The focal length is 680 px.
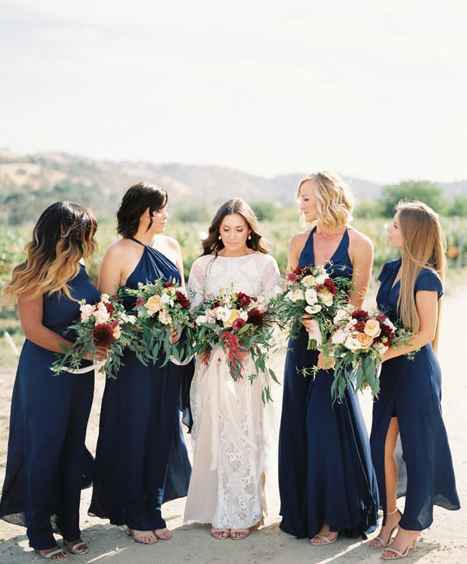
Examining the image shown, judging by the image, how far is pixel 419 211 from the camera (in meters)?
4.77

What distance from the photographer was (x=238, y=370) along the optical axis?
4988 mm

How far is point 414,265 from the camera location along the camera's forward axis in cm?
474

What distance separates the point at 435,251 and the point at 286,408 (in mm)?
1633

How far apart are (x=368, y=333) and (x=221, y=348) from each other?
1234mm

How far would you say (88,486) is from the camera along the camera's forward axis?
212 inches

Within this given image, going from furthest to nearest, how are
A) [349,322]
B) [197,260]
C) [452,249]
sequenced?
[452,249] > [197,260] > [349,322]

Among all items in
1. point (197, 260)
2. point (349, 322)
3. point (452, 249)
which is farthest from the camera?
point (452, 249)

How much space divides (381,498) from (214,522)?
1.28m

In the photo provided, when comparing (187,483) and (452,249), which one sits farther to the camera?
(452,249)

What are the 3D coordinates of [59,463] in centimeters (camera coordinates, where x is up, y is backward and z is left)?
(-133, -498, 128)

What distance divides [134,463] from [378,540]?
189cm

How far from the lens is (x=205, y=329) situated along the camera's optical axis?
16.2 ft

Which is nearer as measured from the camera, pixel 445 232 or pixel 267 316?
pixel 267 316

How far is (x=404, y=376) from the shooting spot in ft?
16.0

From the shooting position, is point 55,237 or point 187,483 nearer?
point 55,237

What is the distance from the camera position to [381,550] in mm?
4871

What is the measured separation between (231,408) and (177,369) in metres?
0.52

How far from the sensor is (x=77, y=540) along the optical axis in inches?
197

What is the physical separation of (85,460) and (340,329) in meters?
2.33

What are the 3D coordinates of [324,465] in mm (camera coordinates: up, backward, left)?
(-1357, -5012, -672)

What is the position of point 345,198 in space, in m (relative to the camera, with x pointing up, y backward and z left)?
(0.64, -5.21, -0.86)

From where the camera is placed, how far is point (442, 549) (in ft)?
16.1
